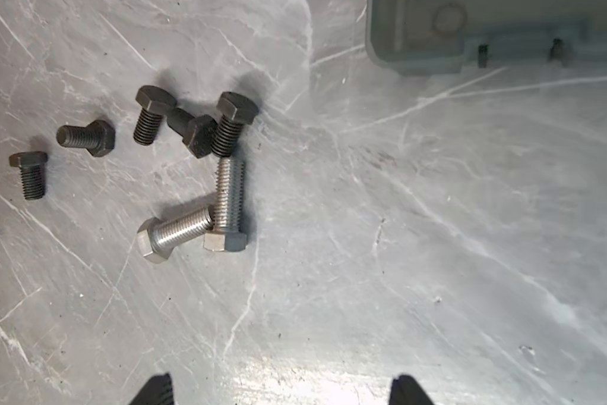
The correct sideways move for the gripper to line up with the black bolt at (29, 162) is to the left.
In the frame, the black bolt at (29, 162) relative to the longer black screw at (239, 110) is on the left.
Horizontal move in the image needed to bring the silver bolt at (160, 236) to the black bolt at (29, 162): left.
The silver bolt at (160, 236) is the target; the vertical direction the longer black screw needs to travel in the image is down.
